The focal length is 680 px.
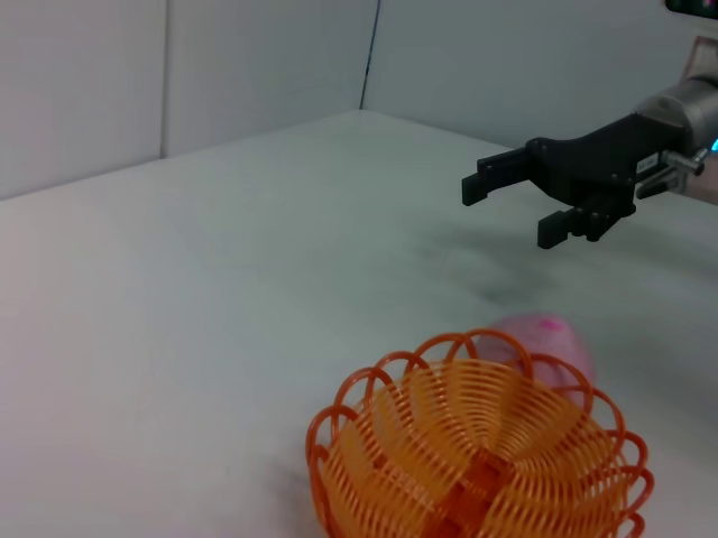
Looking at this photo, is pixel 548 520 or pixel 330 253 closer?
pixel 548 520

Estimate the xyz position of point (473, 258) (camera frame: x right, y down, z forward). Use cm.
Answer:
(9.6, -1.1, 53.3)

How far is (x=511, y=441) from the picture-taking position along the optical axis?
0.316 m

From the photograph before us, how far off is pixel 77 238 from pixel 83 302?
0.085 metres

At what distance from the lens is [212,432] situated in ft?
1.015

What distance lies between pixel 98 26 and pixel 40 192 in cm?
13.0

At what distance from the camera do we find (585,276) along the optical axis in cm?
53.8

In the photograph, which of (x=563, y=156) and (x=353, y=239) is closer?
(x=563, y=156)

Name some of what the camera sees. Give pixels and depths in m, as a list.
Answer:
- peach [553, 340]: 0.345 m
- basket [484, 464]: 0.305 m

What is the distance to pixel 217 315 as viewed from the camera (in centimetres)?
39.9

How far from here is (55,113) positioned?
508mm

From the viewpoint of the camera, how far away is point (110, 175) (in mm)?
567

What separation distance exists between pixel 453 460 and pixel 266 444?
0.083 m

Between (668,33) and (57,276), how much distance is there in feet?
2.221

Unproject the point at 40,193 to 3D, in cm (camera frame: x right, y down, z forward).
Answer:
(-23.0, -5.9, 51.2)

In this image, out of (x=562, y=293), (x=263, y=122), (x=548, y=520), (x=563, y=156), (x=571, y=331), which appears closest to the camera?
(x=548, y=520)

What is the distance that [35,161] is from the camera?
0.509 metres

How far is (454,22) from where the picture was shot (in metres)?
0.841
